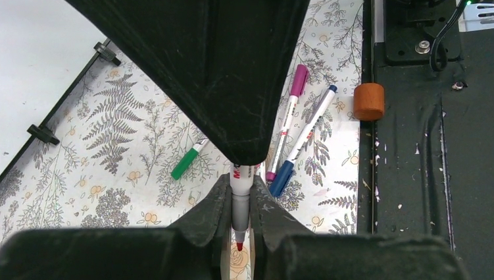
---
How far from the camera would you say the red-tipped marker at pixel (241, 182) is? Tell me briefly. It's 113 mm away.
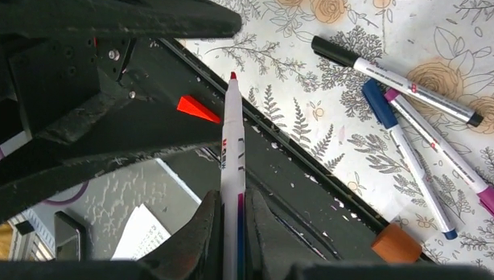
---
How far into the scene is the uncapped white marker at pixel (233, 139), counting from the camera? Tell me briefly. 155 mm, roughly.
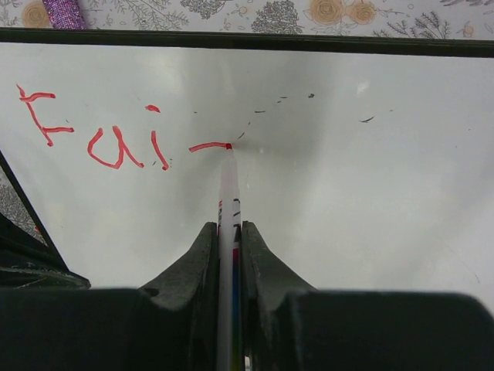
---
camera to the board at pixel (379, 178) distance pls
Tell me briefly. About 192 mm from the camera.
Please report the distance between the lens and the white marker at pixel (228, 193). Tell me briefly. It's 145 mm away.
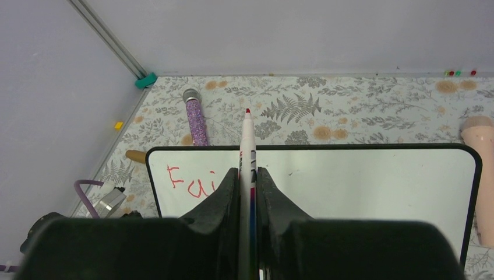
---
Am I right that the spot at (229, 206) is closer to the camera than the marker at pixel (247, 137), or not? Yes
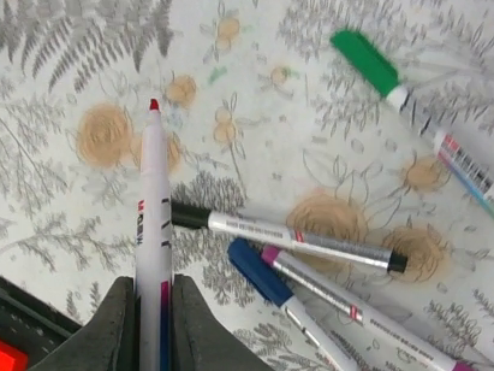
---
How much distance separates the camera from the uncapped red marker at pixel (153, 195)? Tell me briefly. It's roughly 154 mm from the lens.
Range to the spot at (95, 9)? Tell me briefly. Its depth is about 335 mm.
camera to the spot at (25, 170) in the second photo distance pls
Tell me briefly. Its depth is about 141 mm.
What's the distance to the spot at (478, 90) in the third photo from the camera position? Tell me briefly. It's about 155 mm away.
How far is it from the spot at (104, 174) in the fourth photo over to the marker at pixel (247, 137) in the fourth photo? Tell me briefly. Looks like 708 mm.
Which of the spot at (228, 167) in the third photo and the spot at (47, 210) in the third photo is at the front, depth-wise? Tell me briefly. The spot at (228, 167) in the third photo, by the look of it.
